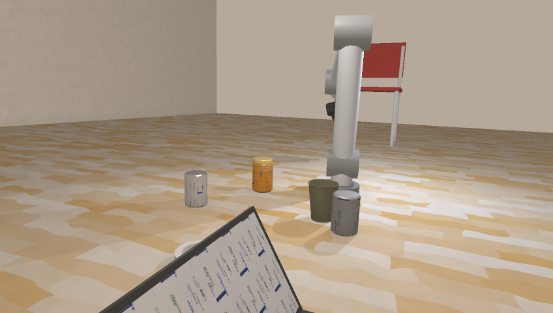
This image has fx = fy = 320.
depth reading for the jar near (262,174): 47.5in.
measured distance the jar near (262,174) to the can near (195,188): 10.8in.
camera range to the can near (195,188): 40.5in.
